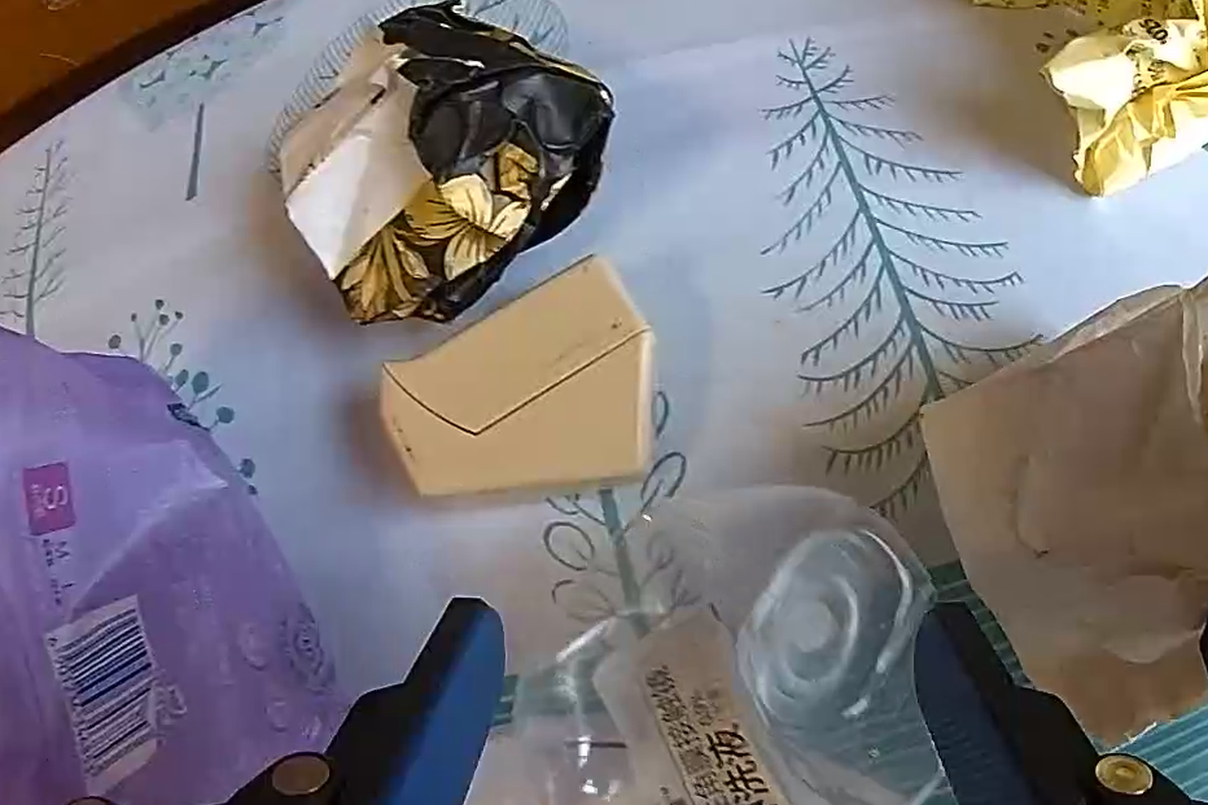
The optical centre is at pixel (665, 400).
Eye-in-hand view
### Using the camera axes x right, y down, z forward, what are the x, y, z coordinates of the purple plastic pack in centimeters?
(-11.9, 2.6, 11.4)

